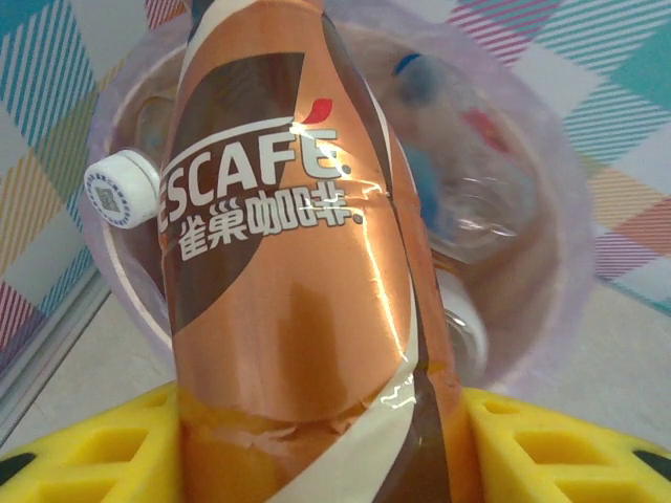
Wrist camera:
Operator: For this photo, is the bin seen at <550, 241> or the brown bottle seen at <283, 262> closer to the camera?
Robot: the brown bottle
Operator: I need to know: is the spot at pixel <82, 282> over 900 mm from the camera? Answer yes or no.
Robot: no
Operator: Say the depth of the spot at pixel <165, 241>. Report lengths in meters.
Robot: 0.078 m
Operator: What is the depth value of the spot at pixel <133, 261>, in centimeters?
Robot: 18.1 cm
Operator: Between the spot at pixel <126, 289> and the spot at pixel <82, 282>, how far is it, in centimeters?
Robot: 36.8 cm
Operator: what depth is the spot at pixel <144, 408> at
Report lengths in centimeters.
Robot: 7.7 cm
